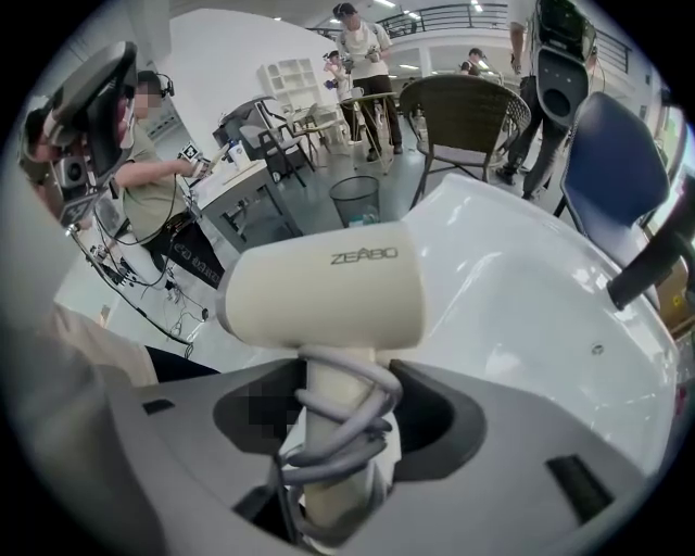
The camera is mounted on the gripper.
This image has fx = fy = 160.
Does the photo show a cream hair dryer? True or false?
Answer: true
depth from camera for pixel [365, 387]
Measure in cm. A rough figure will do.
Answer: 7cm
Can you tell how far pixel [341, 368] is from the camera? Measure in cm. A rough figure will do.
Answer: 8cm
